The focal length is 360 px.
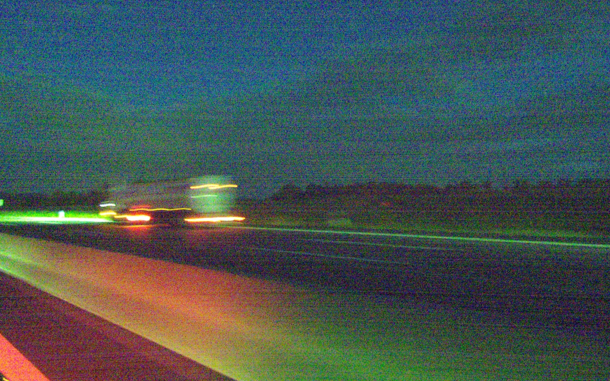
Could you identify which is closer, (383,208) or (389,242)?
(389,242)

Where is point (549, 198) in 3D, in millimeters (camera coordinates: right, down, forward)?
(15343, 512, 23740)

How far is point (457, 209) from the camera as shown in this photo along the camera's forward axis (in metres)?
25.3

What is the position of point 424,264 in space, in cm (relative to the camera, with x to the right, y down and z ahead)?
(298, 180, 921)

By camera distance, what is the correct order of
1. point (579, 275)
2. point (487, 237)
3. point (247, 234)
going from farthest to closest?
point (247, 234), point (487, 237), point (579, 275)

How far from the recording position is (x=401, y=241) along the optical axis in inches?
573

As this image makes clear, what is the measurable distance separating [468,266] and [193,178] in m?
18.5

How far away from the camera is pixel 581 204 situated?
21.6 metres

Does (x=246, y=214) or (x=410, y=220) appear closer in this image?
(x=246, y=214)

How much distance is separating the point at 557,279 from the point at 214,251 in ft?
30.7

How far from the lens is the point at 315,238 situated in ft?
52.3

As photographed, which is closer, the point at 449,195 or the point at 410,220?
the point at 410,220

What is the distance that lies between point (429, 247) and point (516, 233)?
25.0 ft

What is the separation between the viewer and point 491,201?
1003 inches

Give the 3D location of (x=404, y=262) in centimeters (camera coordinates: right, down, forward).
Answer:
(255, 181, 943)

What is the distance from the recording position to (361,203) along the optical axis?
1255 inches

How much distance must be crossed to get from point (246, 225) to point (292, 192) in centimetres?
1762

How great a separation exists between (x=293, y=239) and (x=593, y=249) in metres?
10.5

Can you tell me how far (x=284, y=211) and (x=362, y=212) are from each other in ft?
26.5

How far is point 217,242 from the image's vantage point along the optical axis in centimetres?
1516

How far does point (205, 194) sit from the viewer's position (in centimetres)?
2214

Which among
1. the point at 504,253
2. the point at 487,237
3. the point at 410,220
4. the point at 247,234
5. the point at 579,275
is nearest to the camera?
the point at 579,275

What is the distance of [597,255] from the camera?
34.8 feet
